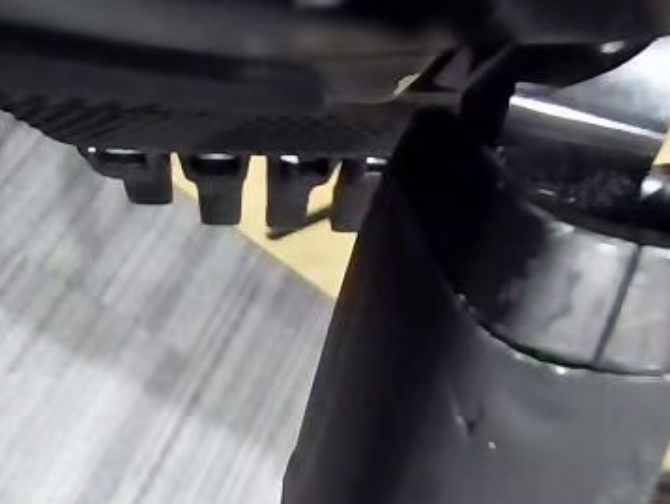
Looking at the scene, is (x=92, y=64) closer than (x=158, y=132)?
Yes

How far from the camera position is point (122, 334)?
652 mm

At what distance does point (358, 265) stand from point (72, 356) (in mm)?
639

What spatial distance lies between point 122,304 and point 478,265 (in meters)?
0.665

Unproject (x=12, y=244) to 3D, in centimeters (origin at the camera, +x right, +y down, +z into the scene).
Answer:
(-36.0, -0.8, 60.5)

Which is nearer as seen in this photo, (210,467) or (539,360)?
(539,360)

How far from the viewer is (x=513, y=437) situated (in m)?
0.055

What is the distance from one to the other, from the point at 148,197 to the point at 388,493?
10.0 centimetres

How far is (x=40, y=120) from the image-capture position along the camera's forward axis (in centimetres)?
7.7

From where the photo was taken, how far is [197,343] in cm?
69.4

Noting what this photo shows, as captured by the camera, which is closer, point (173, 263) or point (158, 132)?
point (158, 132)

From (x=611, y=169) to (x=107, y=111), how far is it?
0.062 m

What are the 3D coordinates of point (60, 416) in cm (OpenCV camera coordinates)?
(-31.1, 18.6, 60.3)

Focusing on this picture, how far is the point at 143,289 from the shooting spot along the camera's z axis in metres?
0.671

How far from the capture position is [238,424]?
2.309ft

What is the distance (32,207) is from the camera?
0.620 m

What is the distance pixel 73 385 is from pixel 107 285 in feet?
0.395

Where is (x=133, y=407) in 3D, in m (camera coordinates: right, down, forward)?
(-0.242, 0.186, 0.645)

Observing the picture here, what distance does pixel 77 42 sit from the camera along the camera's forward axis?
0.047 metres

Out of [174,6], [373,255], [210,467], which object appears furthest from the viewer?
[210,467]

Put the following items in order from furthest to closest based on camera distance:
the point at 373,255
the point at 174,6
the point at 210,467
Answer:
the point at 210,467 → the point at 373,255 → the point at 174,6

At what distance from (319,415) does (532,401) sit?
1.19 inches

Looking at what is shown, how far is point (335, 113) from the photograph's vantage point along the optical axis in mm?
79
